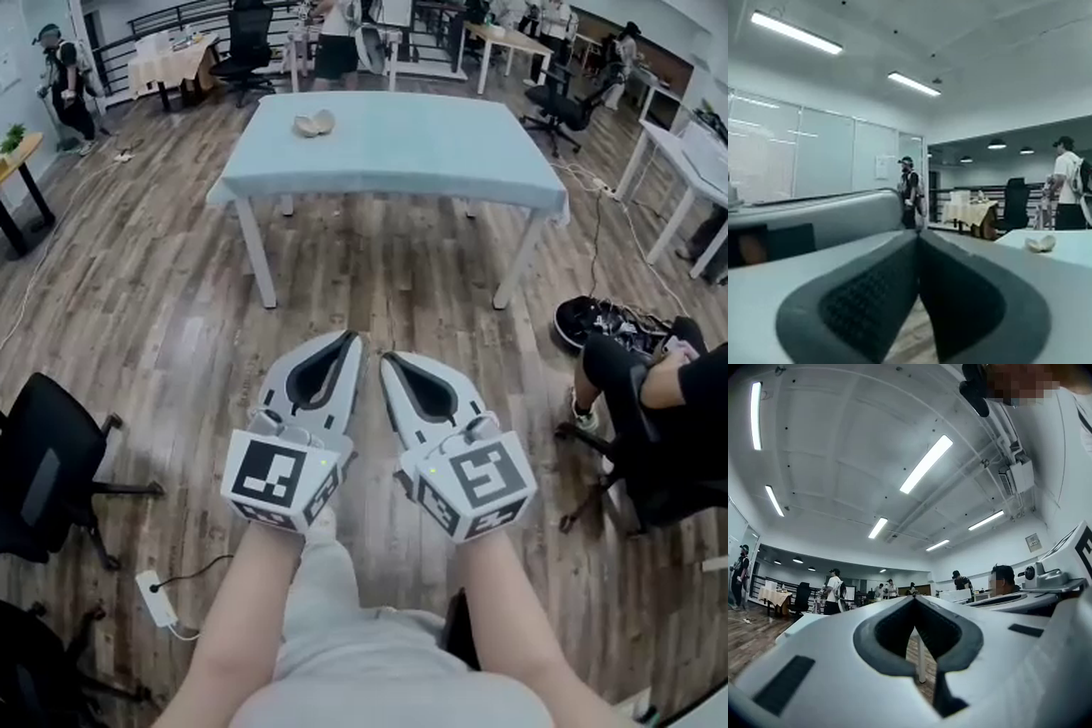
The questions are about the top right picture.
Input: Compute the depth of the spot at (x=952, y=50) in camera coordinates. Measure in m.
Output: 3.87 m
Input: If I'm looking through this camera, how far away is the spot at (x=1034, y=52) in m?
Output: 3.60 m
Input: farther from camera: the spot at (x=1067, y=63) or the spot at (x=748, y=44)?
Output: the spot at (x=1067, y=63)
